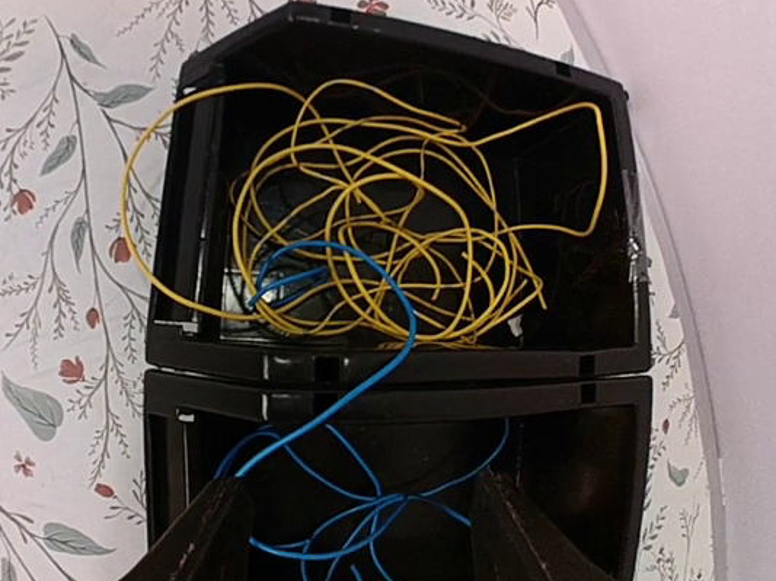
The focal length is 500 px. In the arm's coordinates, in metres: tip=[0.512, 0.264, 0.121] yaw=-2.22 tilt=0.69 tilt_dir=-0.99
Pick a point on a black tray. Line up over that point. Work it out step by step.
Black tray: pixel (593, 332)
Where the gripper would land: (287, 425)
Gap right in the image: about 0.117 m
Gap up in the image: about 0.033 m
Image right, in the arm's axes = (cos(yaw), sin(yaw)) = (cos(-2.22), sin(-2.22)) = (-0.605, -0.797)
Image up, in the arm's axes = (-sin(yaw), cos(yaw)) = (0.797, -0.605)
Move = gap right * image right + gap up * image up = 0.117 * (-0.605, -0.797) + 0.033 * (0.797, -0.605) = (-0.044, -0.113) m
Target = tip + move = (0.512, 0.264) + (-0.044, -0.113) = (0.468, 0.151) m
Length of the move = sqrt((-0.044)^2 + (-0.113)^2) = 0.121 m
Lined up before moving (within 0.02 m)? 0.121 >= 0.02, so no
